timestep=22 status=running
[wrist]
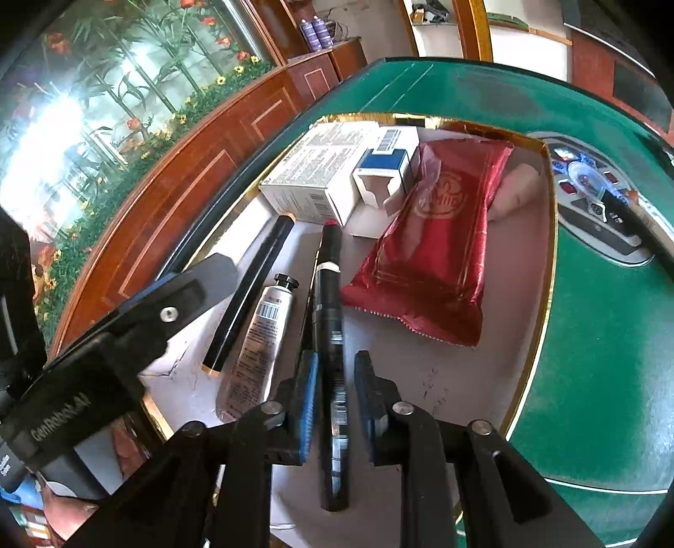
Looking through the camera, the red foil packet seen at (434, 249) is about 0.134 metres away.
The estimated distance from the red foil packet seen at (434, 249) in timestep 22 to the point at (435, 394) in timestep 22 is 0.079 metres.
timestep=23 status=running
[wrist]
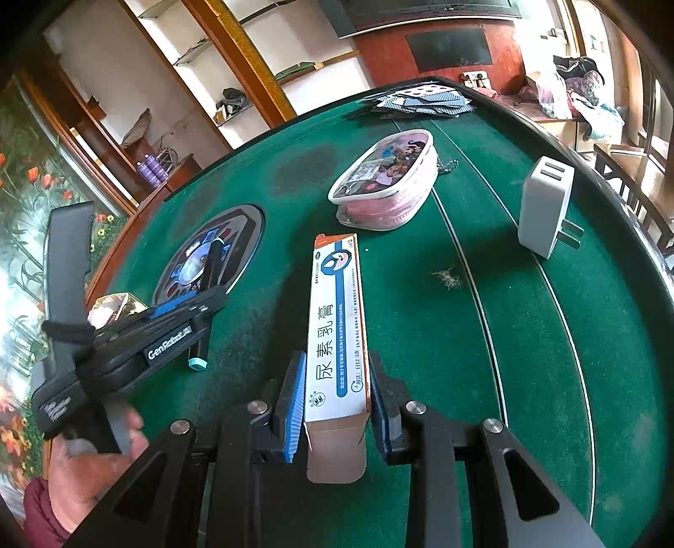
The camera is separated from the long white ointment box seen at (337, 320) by 0.121 metres.
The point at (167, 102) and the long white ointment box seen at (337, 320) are 1.910 metres apart.
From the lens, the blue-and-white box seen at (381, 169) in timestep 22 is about 0.171 metres away.
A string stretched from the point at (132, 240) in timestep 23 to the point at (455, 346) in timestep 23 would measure 1.552 metres.
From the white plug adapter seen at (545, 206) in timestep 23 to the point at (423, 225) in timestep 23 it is 0.089 metres.
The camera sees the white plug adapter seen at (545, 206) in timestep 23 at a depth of 0.093 metres.
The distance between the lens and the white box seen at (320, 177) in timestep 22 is 0.176 metres.
